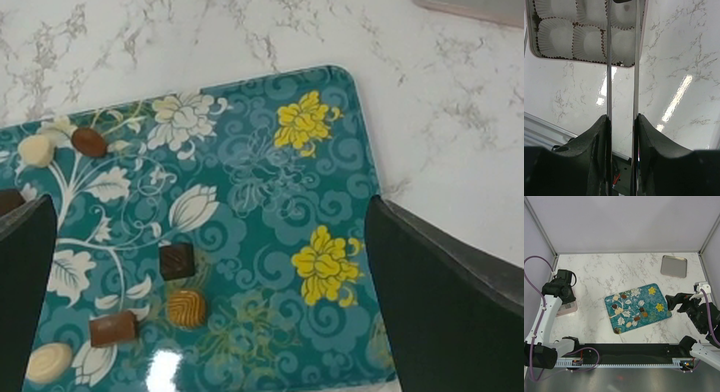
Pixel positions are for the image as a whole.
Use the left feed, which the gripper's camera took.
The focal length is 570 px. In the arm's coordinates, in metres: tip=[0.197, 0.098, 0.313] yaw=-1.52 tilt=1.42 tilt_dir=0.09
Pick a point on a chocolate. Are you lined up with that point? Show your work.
Chocolate: pixel (176, 259)
Going straight down, the gripper lands at: (319, 379)
Error right in the picture ~ -0.100 m
Error up in the picture ~ 0.091 m
Picture right, in the arm's axes = (cos(yaw), sin(yaw)) = (cos(-1.52), sin(-1.52)) = (0.051, -0.999)
Picture up, in the arm's axes = (-sin(yaw), cos(yaw)) = (0.999, 0.051)
Move = error right * picture right + error up * picture up = -0.100 * (0.051, -0.999) + 0.091 * (0.999, 0.051) = (0.086, 0.105) m
New position = tip + move = (0.197, 0.098) + (0.086, 0.105) = (0.283, 0.203) m
Distance to move = sqrt(0.086**2 + 0.105**2) = 0.136 m
Lined up (within 0.02 m)? 0.136 >= 0.02, so no
